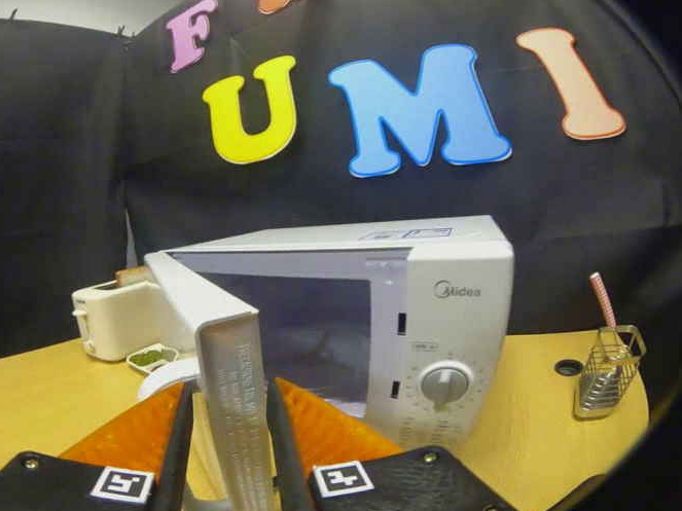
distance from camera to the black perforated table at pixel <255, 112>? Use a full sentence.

I don't see the black perforated table anywhere in the frame.

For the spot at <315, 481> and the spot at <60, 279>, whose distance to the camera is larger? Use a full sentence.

Between the spot at <315, 481> and the spot at <60, 279>, the one lying at greater depth is the spot at <60, 279>.

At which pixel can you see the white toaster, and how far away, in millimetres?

<115, 320>, 508mm

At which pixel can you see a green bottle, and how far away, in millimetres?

I don't see any green bottle in this image.

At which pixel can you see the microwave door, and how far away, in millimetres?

<234, 402>, 123mm

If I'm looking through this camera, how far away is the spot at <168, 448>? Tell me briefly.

The camera is separated from the spot at <168, 448> by 77mm.

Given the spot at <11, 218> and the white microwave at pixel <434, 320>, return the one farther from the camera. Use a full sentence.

Of the two, the spot at <11, 218> and the white microwave at pixel <434, 320>, the farther is the spot at <11, 218>.

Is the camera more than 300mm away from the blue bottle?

This image doesn't seem to have a blue bottle in it.

